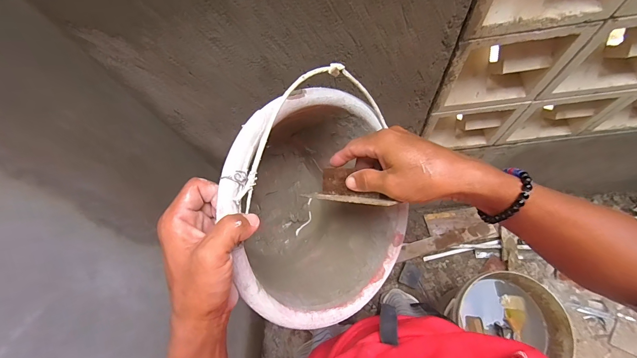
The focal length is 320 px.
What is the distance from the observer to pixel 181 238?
0.251 meters

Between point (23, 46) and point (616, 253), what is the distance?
635mm

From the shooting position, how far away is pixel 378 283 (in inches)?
15.43

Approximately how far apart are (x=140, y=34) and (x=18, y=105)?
0.158 m

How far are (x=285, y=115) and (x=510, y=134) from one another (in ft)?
2.181

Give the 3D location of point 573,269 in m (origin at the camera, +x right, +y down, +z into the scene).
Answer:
(0.248, 0.088, 0.310)

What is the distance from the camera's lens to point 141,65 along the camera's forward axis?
0.460 metres

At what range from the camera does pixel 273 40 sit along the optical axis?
1.438ft

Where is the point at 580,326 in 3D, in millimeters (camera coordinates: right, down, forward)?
(908, 510, 1100)

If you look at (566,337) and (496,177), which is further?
(566,337)

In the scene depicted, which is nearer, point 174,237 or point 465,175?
point 174,237

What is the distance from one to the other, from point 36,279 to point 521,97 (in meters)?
0.806

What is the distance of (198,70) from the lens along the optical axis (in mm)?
480

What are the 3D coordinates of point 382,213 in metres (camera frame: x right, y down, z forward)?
(0.087, 0.047, 0.431)

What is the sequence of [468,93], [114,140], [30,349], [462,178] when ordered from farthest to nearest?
[468,93] > [114,140] > [30,349] > [462,178]

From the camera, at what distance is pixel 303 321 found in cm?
32.7

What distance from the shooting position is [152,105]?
0.552 m

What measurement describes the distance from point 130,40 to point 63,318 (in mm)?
374

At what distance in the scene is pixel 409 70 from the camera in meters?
0.513

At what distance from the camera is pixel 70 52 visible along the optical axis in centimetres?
40.8

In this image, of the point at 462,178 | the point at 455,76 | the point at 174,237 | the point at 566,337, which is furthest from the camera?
the point at 566,337

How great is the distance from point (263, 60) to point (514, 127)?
0.582 meters
